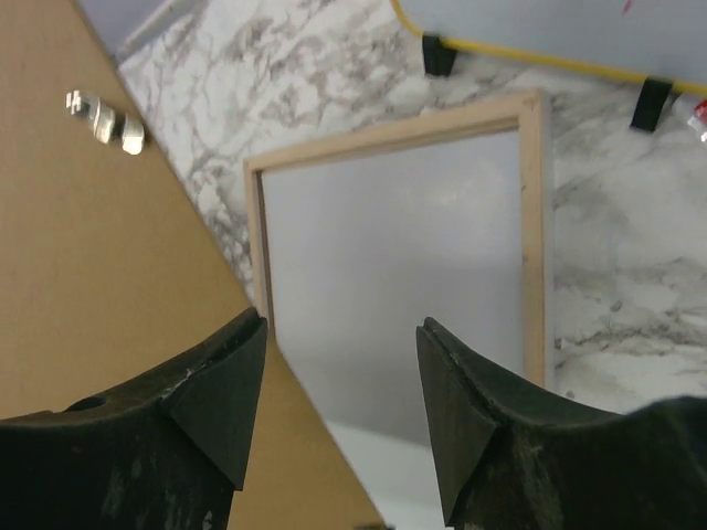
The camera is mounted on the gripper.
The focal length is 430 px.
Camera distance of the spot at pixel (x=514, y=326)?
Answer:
The spot at pixel (x=514, y=326) has a depth from the camera of 32.3 centimeters.
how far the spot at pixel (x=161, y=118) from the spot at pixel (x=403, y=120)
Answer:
The Euclidean distance from the spot at pixel (x=161, y=118) to the spot at pixel (x=403, y=120) measures 47.4 centimeters.
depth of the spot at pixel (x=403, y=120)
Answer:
The image puts the spot at pixel (x=403, y=120) at a depth of 34.9 centimeters.
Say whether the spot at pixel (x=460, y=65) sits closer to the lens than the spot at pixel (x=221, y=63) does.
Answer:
yes
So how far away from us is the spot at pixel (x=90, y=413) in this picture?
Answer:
In this image, the depth of the spot at pixel (x=90, y=413) is roughly 6.8 centimeters.
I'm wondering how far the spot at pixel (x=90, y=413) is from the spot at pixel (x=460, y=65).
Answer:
Going straight from the spot at pixel (x=460, y=65) to the spot at pixel (x=90, y=413) covers 34.0 centimeters.
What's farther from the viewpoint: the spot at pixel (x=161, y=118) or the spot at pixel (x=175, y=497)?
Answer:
Between the spot at pixel (x=161, y=118) and the spot at pixel (x=175, y=497), the more distant from the lens is the spot at pixel (x=161, y=118).
